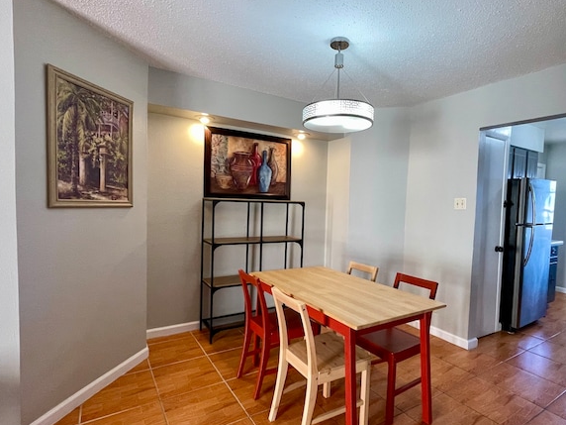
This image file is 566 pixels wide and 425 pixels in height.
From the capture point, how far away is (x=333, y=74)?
2.61 m

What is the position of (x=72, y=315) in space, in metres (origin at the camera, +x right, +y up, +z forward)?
(-1.34, -0.66, 2.00)

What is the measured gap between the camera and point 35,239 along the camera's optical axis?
5.76 ft

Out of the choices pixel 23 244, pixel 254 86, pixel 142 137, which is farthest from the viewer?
pixel 254 86

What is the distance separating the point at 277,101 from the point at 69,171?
2.03 meters

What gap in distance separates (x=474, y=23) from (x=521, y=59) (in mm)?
747

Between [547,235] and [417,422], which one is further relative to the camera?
[547,235]

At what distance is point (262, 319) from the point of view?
211 centimetres

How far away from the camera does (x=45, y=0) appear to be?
1761 millimetres

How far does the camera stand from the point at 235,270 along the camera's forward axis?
11.1 ft

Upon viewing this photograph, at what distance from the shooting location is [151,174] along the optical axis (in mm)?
2921

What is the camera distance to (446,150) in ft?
10.1

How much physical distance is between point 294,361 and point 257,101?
242 cm

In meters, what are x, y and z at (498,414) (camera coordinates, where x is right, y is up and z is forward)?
(1.41, -1.32, 1.93)

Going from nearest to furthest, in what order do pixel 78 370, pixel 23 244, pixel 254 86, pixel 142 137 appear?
pixel 23 244
pixel 78 370
pixel 142 137
pixel 254 86

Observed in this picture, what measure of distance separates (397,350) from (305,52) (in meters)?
2.11

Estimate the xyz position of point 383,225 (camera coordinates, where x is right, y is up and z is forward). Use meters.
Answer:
(1.16, -0.15, 3.47)

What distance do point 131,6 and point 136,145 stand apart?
0.96 m

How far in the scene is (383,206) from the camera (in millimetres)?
3468

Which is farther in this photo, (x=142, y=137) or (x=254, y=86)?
(x=254, y=86)

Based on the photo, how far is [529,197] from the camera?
3105 mm

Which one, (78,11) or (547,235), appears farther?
(547,235)

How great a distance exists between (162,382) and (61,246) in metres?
1.21
